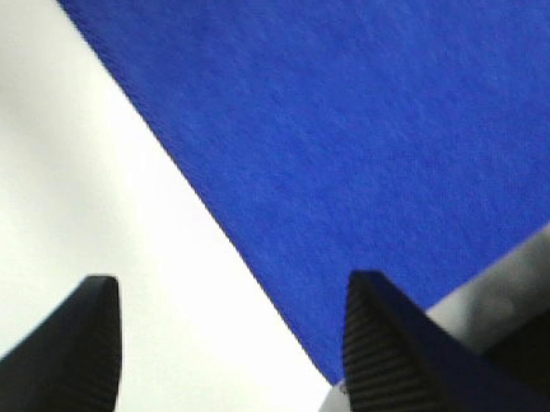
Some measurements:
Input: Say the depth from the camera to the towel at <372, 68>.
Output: 0.258 m
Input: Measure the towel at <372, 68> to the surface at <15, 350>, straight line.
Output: 0.201 m
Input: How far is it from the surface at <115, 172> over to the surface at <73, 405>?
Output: 0.162 m
